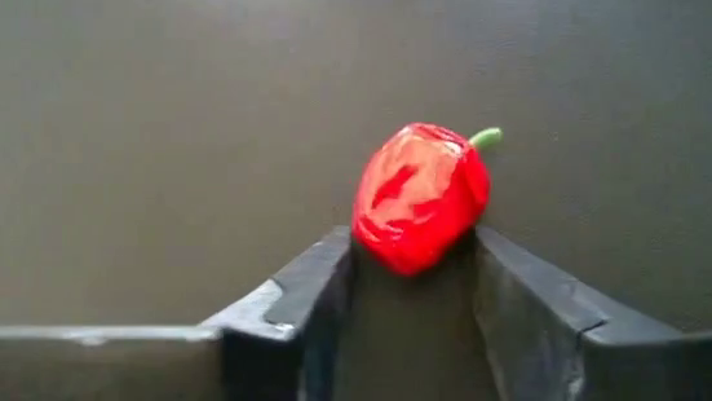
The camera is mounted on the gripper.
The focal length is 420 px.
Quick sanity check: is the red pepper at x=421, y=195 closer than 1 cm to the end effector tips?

No

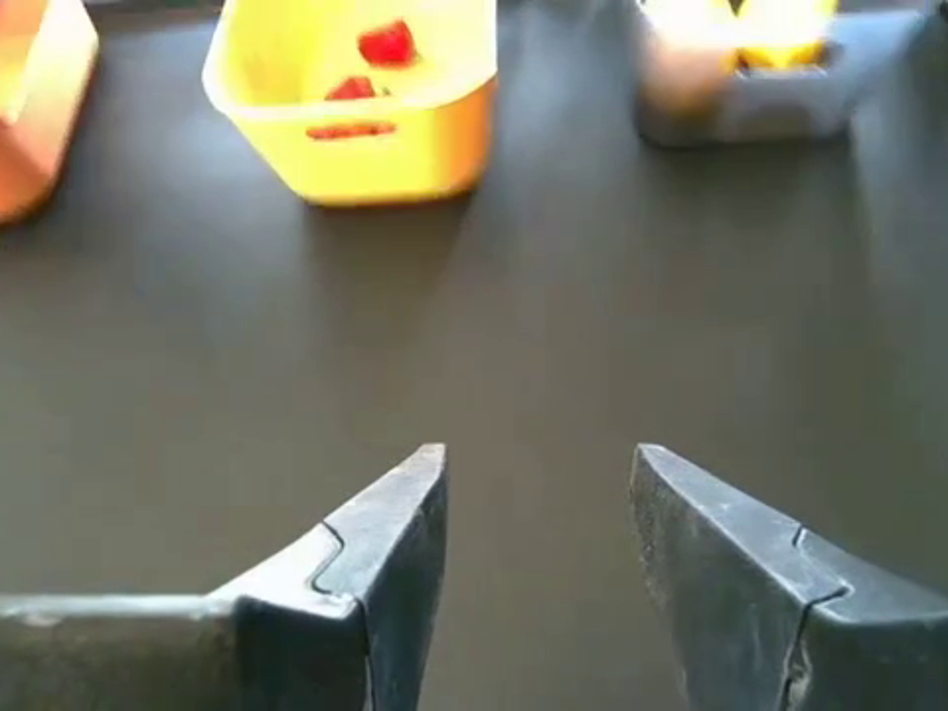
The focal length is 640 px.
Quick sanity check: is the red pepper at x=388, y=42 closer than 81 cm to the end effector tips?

Yes

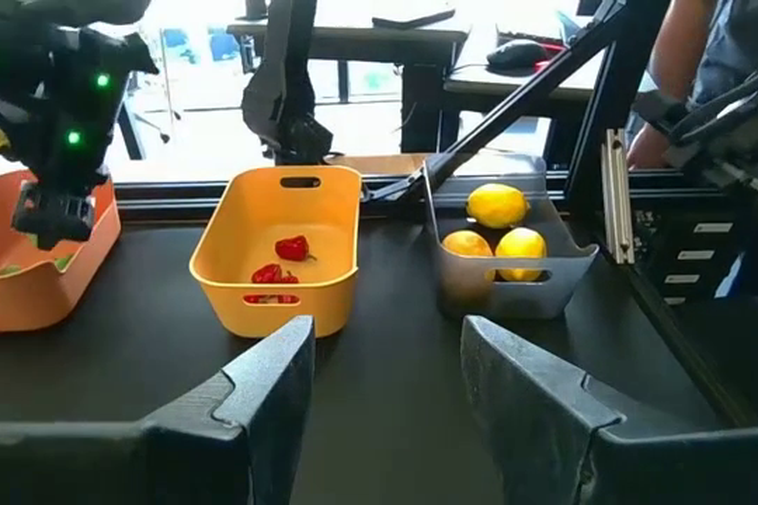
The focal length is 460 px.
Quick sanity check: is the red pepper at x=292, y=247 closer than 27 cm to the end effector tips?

No

